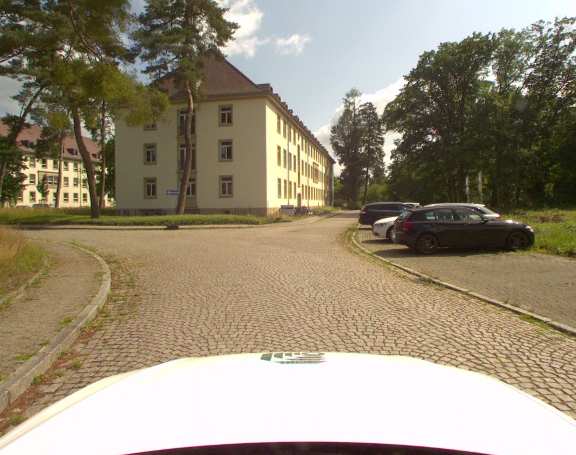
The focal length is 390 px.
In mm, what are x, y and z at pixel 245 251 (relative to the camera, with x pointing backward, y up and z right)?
(-12418, -741, -1365)

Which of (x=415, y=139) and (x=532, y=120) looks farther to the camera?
(x=415, y=139)

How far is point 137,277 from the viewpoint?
8765 millimetres

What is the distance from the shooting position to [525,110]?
149 feet

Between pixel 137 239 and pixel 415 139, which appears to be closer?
pixel 137 239

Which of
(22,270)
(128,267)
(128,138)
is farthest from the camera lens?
(128,138)

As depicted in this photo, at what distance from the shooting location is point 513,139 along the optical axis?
4551cm

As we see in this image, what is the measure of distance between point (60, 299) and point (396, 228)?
9.65 m

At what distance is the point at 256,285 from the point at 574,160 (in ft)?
192

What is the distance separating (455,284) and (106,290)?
21.4ft

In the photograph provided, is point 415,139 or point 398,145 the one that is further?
point 398,145

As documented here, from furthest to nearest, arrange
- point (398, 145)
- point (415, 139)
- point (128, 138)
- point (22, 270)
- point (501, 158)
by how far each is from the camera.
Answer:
point (398, 145) → point (415, 139) → point (501, 158) → point (128, 138) → point (22, 270)

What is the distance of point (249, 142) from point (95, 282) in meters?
31.8

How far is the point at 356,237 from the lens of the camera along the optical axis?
17.4 meters

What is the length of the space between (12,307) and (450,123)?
60.0m

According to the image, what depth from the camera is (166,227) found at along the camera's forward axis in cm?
2521

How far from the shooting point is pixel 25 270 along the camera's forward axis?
799 cm

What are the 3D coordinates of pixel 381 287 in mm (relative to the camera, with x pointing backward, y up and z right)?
(-7134, -1044, 1665)

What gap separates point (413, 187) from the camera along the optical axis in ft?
183

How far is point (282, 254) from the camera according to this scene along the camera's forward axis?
11.5 meters

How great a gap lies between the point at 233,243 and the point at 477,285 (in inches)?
370

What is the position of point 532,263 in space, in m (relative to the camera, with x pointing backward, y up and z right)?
(-9.82, -0.86, 6.04)

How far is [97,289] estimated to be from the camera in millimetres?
7113
